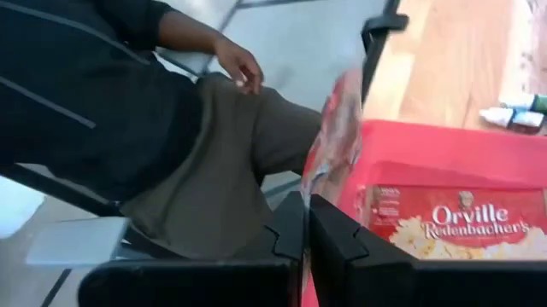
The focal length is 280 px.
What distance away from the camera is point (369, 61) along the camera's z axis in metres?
0.388

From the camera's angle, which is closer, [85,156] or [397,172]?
[397,172]

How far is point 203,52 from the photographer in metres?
0.679

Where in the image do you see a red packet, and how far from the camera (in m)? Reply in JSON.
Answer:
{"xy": [337, 136], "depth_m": 0.112}

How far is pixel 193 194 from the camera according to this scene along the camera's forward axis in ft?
2.033

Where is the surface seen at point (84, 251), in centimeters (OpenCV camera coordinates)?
(-37.6, 19.2, 53.9)

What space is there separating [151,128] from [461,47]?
568 mm

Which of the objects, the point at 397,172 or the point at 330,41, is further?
the point at 330,41

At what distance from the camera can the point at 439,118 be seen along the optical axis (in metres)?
0.306

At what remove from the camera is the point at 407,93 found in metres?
0.338

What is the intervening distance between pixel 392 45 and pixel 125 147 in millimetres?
540

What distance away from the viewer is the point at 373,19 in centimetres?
41.0

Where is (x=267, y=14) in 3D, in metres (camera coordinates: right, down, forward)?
(-0.051, -1.049, 2.045)

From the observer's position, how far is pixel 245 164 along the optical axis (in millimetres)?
663

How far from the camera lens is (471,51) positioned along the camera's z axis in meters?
0.328

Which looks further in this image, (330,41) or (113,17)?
(330,41)

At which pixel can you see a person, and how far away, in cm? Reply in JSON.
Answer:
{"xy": [128, 101], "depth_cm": 58.7}

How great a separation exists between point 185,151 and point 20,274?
180.1 cm

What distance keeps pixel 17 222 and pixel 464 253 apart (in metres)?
2.373
